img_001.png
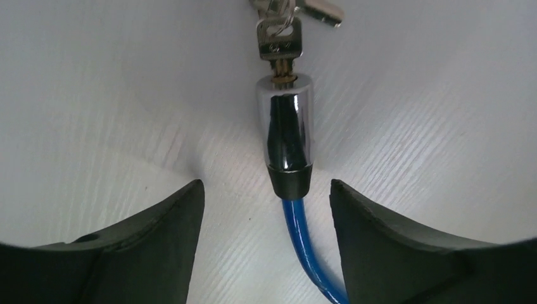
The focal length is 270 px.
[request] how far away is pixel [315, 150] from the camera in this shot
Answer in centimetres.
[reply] 15.1 cm.
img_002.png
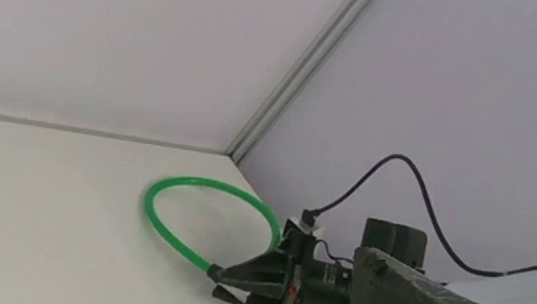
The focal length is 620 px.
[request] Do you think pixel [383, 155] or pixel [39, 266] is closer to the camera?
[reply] Pixel [39, 266].
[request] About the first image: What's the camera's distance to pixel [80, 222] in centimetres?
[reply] 16.1 cm.
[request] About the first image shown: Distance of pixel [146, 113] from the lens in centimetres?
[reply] 13.2 cm.
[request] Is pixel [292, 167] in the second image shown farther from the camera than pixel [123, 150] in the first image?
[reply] Yes.
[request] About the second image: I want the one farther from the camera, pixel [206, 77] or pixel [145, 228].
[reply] Pixel [206, 77].
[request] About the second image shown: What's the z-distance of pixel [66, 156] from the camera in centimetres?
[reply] 78.3 cm.
